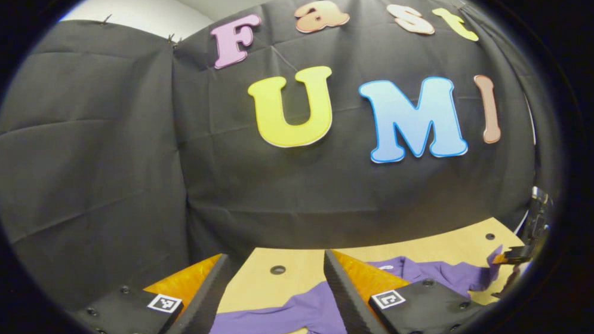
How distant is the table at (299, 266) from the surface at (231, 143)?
70.9 cm
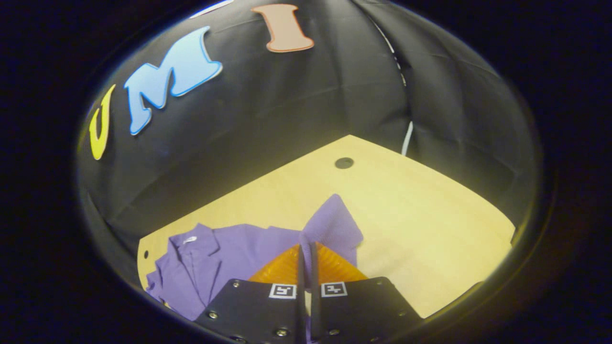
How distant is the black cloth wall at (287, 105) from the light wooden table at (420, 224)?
46.2 cm
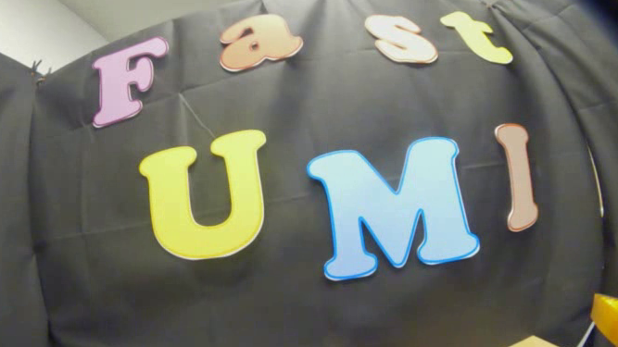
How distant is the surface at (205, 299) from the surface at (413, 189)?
64.3 cm
